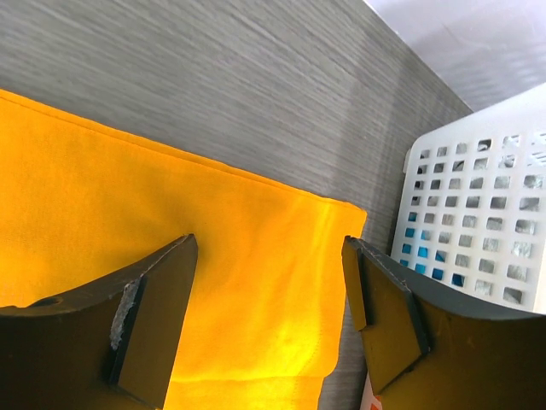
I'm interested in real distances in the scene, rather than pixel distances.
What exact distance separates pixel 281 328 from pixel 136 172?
0.112m

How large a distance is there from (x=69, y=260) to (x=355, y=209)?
6.03 inches

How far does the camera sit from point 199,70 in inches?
5.77

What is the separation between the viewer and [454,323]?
0.200 ft

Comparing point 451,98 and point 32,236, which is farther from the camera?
point 451,98

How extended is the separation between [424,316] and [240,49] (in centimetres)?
13.7

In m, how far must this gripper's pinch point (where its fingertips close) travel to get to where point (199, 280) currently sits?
0.037

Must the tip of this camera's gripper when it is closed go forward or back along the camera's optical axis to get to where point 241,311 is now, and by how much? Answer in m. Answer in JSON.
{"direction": "forward", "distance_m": 0.020}

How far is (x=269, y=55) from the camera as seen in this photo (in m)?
0.166

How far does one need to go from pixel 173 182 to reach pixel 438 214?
0.144 metres

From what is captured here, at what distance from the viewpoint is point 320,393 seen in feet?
0.688

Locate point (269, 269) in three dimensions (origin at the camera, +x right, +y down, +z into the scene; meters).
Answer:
(-0.003, 0.034, 0.176)

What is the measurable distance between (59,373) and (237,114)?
0.125 m

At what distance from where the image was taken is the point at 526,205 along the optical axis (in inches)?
5.55

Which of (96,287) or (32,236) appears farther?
(32,236)

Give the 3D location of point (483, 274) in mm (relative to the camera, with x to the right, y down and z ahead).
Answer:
(97, 32, 153)

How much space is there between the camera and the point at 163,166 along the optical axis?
141mm

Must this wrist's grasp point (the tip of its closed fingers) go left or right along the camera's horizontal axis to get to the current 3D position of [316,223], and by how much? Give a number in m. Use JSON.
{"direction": "right", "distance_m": 0.027}

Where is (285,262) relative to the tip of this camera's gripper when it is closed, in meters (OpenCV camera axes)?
(0.009, 0.013, 0.032)

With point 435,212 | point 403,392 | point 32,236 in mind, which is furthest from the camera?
point 435,212

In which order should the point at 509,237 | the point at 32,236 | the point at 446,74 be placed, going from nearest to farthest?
the point at 32,236 < the point at 509,237 < the point at 446,74

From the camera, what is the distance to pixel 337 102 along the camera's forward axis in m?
0.195

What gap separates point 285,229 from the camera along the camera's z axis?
18.0cm

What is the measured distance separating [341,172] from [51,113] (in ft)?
0.484

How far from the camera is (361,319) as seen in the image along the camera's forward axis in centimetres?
12.4

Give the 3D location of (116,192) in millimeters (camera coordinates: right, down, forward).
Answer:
(-62, -5, 132)
